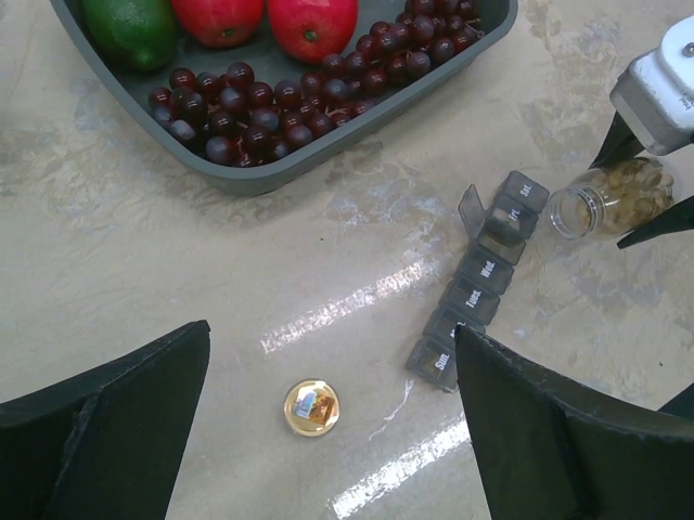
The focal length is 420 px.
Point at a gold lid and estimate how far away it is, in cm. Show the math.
Position in the image: (311, 405)
Opposite edges: (311, 379), (311, 436)
Apparent size = 436 - 379 = 57 px
Real size: about 3.7 cm
Distance = focal length * real size / apparent size = 420 * 3.7 / 57 = 27.3 cm
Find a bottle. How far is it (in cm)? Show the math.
Position in the image: (611, 200)
Opposite edges: (548, 216), (671, 186)
Apparent size = sqrt((671 - 548)^2 + (216 - 186)^2) = 127 px
Real size: about 8.7 cm
Distance = focal length * real size / apparent size = 420 * 8.7 / 127 = 28.8 cm
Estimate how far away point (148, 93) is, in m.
0.348
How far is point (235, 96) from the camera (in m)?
0.304
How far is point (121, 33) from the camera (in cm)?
31.1
